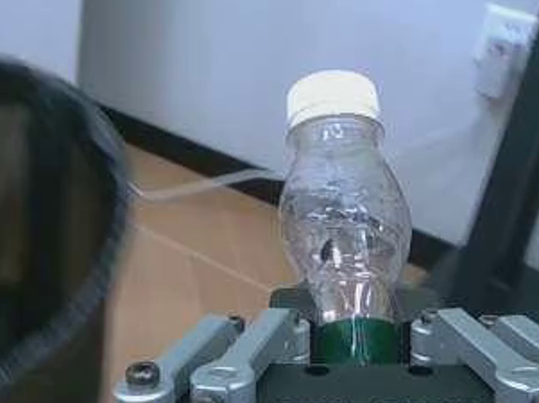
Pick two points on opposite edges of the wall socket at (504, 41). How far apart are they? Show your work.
Actual span ≈ 12.9 cm
Edges: (489, 98), (513, 10)
Span in pixels = √((513 − 489)² + (98 − 10)²) = 91 px
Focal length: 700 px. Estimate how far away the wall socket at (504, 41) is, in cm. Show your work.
Depth = focal length × actual span / span in pixels = 700 × 12.9 / 91 = 99.2 cm
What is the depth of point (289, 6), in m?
1.165
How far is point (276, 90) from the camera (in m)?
1.200
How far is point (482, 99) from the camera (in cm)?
104.5
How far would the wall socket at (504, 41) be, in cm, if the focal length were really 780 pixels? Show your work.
Depth = focal length × actual span / span in pixels = 780 × 12.9 / 91 = 110.6 cm
